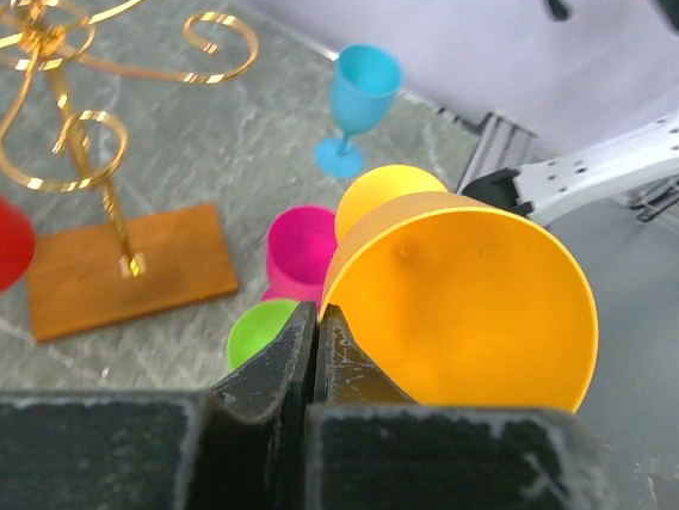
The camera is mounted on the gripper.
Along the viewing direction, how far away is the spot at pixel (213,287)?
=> 0.534 m
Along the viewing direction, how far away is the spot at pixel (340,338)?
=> 0.109 m
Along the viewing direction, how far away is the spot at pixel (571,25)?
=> 0.639 m
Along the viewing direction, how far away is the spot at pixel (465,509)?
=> 0.033 m
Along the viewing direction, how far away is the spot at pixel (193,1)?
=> 0.769 m
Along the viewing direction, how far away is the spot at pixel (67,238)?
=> 0.521 m
